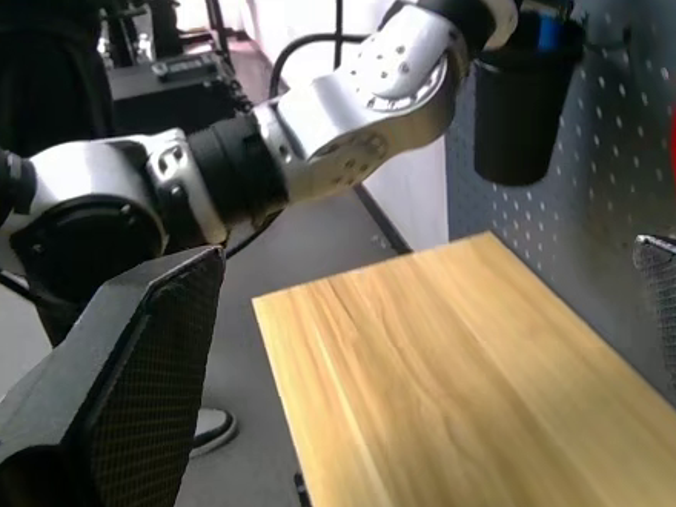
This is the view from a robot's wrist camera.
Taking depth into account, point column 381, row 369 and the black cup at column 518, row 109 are 27 cm apart.
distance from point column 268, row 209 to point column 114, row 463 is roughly 26 cm
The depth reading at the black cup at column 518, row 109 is 42 cm.
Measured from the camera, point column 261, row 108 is 32 cm away.
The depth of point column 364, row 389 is 55 cm.
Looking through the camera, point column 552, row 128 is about 43 cm away.
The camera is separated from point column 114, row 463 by 7 cm.
